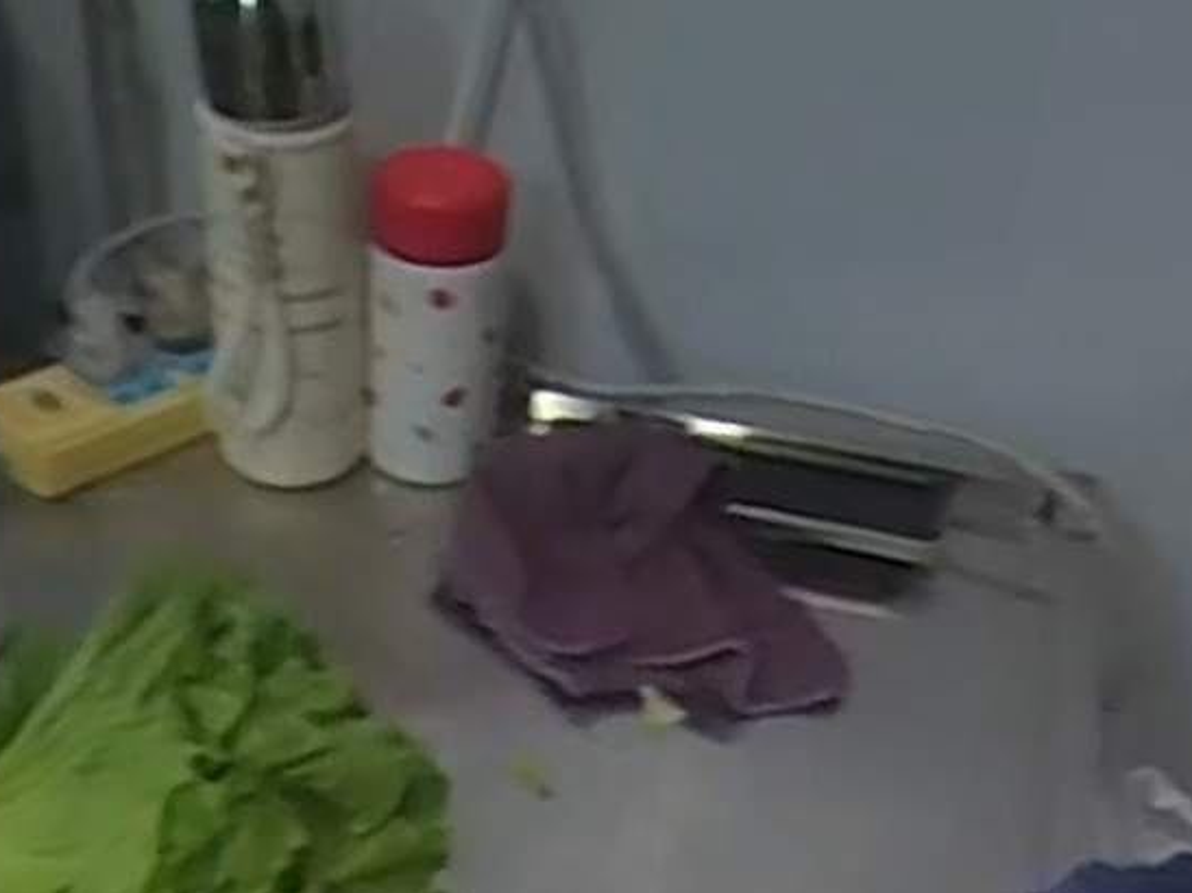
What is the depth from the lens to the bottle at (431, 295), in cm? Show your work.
Opposite edges: (444, 145), (431, 486)
Actual size across the view ~ 16.6 cm
Size in the image = sqrt((444 - 431)**2 + (486 - 145)**2) = 341 px
Focal length ~ 1650 px
Distance from the camera = focal length * actual size / size in the image = 1650 * 16.6 / 341 = 80.3 cm
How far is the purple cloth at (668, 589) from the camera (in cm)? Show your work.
Opposite edges: (437, 599), (794, 599)
Actual size across the view ~ 16.2 cm
Size in the image = 794 - 437 = 357 px
Distance from the camera = focal length * actual size / size in the image = 1650 * 16.2 / 357 = 74.9 cm
